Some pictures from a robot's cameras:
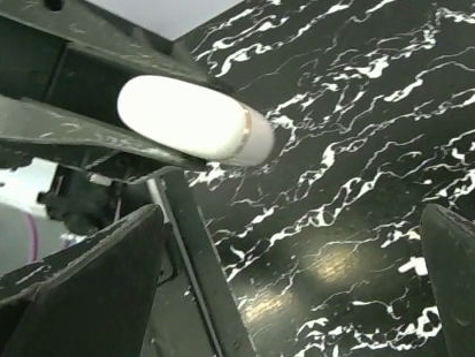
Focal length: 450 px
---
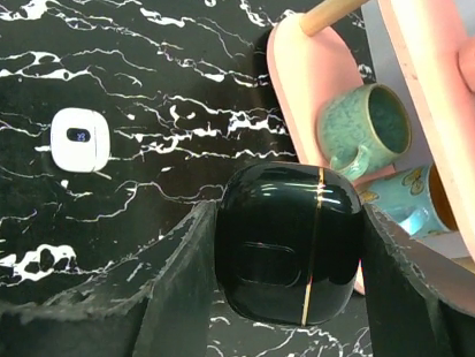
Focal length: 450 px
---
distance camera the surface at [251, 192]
12.8cm

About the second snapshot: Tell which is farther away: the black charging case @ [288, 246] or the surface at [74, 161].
the surface at [74, 161]

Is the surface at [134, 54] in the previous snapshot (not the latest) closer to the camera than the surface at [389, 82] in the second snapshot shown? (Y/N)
Y

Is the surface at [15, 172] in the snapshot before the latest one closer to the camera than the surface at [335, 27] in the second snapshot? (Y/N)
Y

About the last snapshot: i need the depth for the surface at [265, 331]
47.4cm

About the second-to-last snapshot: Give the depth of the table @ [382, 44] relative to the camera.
58.4cm

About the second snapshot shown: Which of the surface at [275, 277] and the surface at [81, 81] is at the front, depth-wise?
the surface at [275, 277]

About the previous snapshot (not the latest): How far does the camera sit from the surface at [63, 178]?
48.3cm

